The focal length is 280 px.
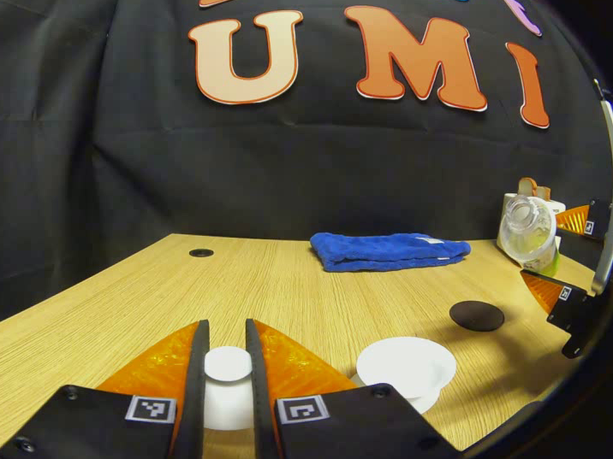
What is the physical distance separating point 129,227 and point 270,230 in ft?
1.467

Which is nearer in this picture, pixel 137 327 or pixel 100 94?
pixel 137 327

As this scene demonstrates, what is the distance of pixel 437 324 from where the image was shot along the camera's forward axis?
33.7 cm

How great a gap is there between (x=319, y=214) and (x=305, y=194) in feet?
0.230

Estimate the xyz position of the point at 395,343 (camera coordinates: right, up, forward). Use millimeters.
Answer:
(94, -122, 235)

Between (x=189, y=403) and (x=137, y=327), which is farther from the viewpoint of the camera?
(x=137, y=327)

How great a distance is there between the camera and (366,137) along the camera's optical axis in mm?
631

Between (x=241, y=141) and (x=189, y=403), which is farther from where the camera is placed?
(x=241, y=141)

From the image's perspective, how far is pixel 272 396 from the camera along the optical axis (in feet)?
0.270

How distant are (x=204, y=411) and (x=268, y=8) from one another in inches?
35.13

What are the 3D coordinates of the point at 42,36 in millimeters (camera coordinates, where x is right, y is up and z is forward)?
(-577, 535, 245)

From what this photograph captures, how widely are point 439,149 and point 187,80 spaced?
2.327ft

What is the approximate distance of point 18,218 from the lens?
314 mm

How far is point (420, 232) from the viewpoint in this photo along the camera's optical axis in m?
0.698

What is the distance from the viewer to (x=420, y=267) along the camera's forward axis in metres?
0.561

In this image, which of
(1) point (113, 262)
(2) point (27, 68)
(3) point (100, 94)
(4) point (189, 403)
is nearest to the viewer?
(4) point (189, 403)

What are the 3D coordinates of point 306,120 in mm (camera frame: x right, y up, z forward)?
(14, 301, 627)

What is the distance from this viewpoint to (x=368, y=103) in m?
0.602

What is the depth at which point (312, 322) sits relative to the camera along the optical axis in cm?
35.7

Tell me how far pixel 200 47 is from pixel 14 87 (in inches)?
20.66

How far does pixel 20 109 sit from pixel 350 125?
0.772 m

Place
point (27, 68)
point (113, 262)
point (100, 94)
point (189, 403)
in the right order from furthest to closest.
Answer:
point (113, 262) > point (100, 94) > point (27, 68) > point (189, 403)

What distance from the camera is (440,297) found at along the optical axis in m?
0.417
